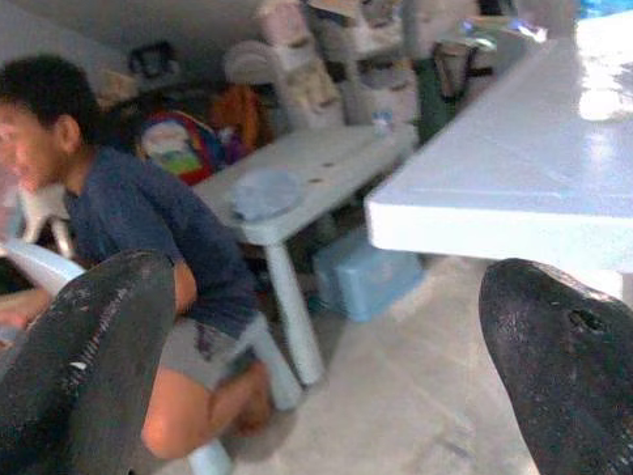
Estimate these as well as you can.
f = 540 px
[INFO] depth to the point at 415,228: 17.8 inches.
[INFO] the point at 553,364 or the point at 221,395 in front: The point at 553,364.
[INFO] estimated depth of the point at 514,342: 3.5 inches.
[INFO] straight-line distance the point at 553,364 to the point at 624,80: 20.8 inches.
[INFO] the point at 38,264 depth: 34.4 inches.
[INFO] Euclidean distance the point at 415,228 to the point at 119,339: 15.6 inches.
